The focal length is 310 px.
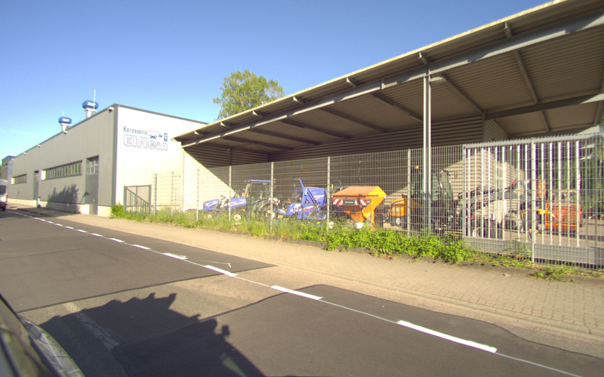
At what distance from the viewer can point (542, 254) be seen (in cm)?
636

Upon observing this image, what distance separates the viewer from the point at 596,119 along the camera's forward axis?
55.7 feet

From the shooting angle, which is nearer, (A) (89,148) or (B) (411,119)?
(B) (411,119)

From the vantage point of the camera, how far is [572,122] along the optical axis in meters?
18.1

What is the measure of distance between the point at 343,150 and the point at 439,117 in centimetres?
594

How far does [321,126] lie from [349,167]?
3.61 m

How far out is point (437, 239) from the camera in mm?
7119

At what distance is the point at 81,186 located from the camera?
82.3 ft

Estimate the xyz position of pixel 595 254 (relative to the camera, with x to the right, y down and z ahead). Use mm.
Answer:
(5429, 1186, 5720)

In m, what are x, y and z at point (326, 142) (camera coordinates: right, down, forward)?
(1.92, -2.91, 21.03)

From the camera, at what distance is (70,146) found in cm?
2778

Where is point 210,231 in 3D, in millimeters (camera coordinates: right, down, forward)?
(-3400, 1686, 12373)

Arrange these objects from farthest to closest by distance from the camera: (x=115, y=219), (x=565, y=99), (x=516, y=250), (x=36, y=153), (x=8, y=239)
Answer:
1. (x=36, y=153)
2. (x=115, y=219)
3. (x=565, y=99)
4. (x=8, y=239)
5. (x=516, y=250)

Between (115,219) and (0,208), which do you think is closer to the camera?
(115,219)

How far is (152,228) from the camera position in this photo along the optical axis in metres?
13.6

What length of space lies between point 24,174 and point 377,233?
53.7m

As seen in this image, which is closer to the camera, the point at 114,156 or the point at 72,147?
the point at 114,156

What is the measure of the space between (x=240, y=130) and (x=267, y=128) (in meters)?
2.20

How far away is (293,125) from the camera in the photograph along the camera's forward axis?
16012mm

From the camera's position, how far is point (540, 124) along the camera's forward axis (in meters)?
18.3

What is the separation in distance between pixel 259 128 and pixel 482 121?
1114 cm

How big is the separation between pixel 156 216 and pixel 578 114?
22.9m

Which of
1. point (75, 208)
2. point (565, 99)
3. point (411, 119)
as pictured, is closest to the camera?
point (565, 99)
